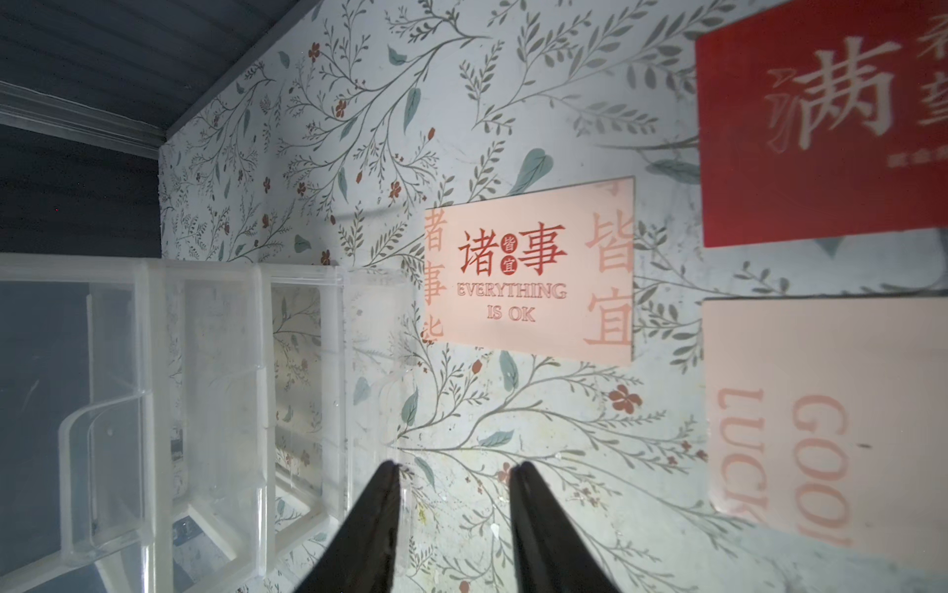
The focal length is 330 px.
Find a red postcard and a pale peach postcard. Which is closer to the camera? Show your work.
Red postcard: at (824, 77), depth: about 13.2 cm
Pale peach postcard: at (528, 260), depth: about 20.8 cm
Comparison: 13.2 < 20.8
Closer: red postcard
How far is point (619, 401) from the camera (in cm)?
18.0
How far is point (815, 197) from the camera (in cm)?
13.6
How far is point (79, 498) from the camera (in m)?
0.182
